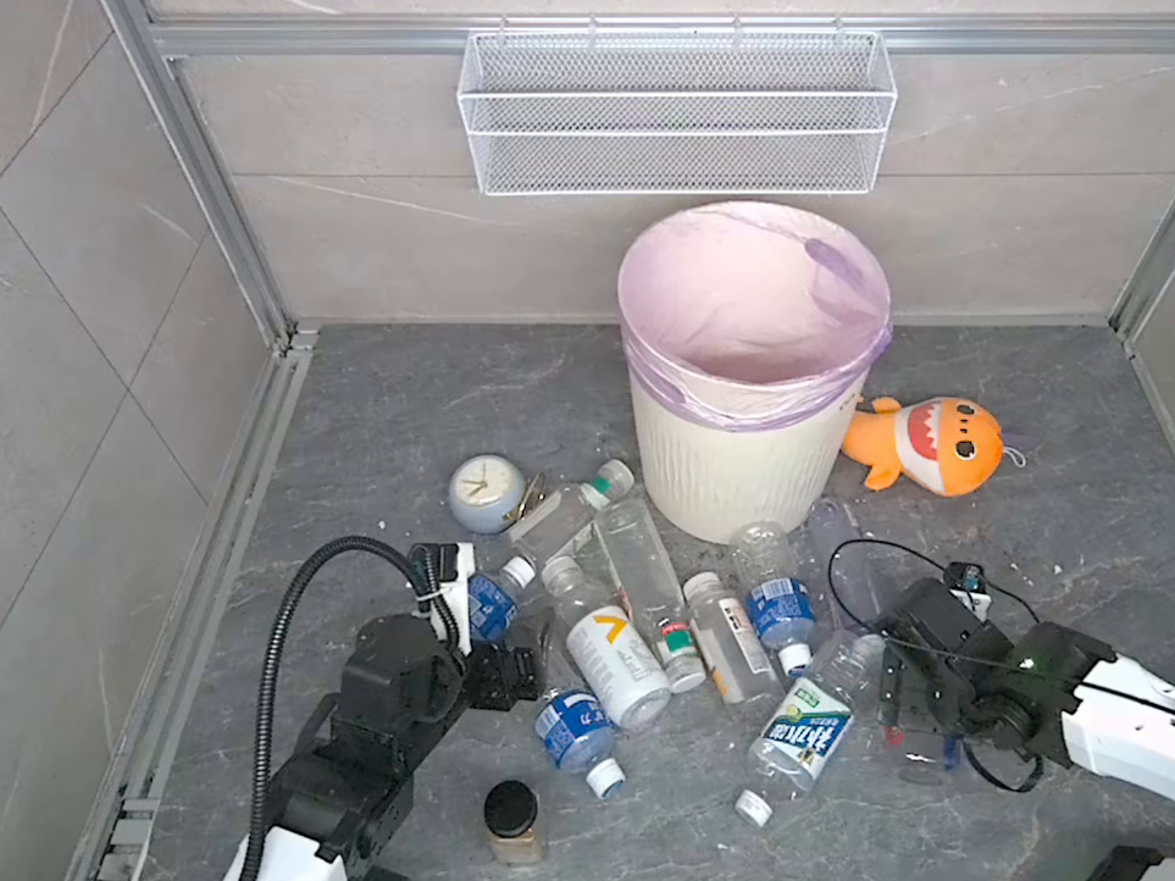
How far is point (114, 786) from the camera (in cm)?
89.4
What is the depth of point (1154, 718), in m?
0.535
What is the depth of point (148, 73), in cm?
93.6
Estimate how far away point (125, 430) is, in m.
0.921
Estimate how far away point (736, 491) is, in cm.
90.9
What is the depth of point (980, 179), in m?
1.084
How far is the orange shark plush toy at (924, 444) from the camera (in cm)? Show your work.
Edges: (921, 490), (926, 397)
Actual size: about 10.7 cm
Size in pixels = sqrt((926 - 921)^2 + (490 - 397)^2) = 93 px
Focal length: about 890 px
Distance = focal length * actual size / size in pixels = 890 * 10.7 / 93 = 102.4 cm
